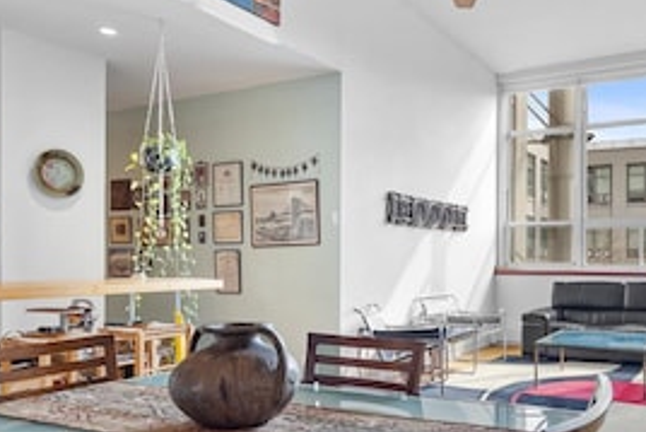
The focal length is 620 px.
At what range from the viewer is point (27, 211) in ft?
16.1

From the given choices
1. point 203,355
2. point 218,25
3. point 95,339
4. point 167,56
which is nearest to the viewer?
point 203,355

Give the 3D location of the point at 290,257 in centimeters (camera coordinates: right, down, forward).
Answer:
(-22, 37, 555)

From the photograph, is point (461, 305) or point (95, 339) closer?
point (95, 339)

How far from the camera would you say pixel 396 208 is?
590cm

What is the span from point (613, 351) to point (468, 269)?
2849mm

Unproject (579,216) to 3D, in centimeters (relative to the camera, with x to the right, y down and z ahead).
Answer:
(323, -1, 731)

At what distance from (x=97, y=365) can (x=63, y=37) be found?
3443 mm

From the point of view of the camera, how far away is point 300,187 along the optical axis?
18.0 ft

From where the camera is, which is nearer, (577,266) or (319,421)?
(319,421)

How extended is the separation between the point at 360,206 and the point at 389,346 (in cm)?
359

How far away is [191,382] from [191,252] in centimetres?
498

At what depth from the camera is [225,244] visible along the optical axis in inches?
239

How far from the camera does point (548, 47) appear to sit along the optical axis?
6.91 metres

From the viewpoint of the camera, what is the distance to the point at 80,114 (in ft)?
17.3

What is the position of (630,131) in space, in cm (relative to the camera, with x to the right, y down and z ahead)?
(378, -105, 710)

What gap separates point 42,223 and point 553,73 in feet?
19.0

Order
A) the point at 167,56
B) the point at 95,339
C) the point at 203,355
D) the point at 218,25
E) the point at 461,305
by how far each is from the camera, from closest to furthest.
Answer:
the point at 203,355
the point at 95,339
the point at 218,25
the point at 167,56
the point at 461,305

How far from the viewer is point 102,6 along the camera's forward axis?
14.1 feet

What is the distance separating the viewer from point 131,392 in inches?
73.8

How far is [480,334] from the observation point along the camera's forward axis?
691 cm

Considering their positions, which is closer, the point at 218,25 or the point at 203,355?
the point at 203,355

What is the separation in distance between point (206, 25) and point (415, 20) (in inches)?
103
